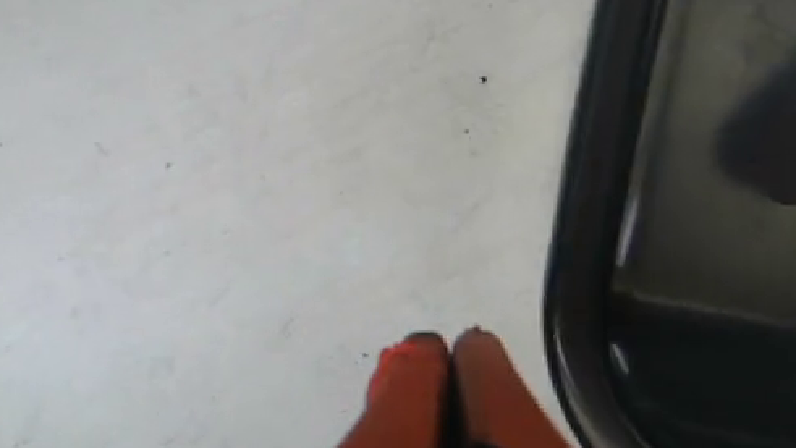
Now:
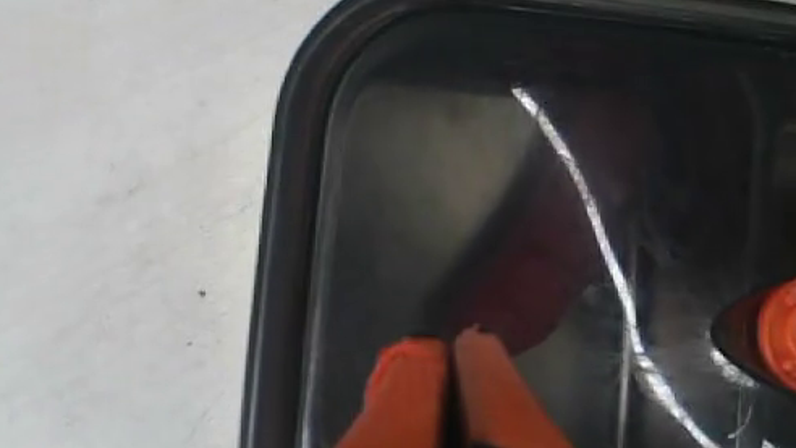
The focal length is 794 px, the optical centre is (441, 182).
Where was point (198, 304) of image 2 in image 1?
[478, 91]
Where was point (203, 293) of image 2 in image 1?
[484, 79]
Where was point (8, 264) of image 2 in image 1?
[296, 22]
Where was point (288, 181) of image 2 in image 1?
out of view
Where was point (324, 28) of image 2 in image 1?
out of view
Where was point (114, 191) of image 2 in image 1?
out of view
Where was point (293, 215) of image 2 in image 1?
out of view
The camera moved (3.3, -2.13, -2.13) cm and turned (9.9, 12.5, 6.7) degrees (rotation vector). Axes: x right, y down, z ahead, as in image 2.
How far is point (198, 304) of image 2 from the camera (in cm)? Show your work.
Same point in image 1: (478, 91)
Lens distortion: small
With the camera's turn undone = (478, 91) rotated by (-9.9, -12.5, -6.7) degrees = (301, 235)
Disparity in x = 301 - 198 = 103 px
Pixels from centre = 301 - 441 = -140 px
Depth = (focal length * move right - pixels from centre * move ahead) / disparity = (794 * 3.3 - (-140) * (-2.13)) / 103 = (2620.2 - 298.2) / 103 = 2322 / 103 = 22.5 cm
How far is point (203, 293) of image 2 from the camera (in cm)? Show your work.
Same point in image 1: (484, 79)
Lens distortion: small
With the camera's turn undone = (484, 79) rotated by (-9.9, -12.5, -6.7) degrees = (305, 222)
Disparity in x = 305 - 203 = 102 px
Pixels from centre = 305 - 441 = -136 px
Depth = (focal length * move right - pixels from centre * move ahead) / disparity = (794 * 3.3 - (-136) * (-2.13)) / 102 = (2620.2 - 289.68) / 102 = 2330.52 / 102 = 22.8 cm
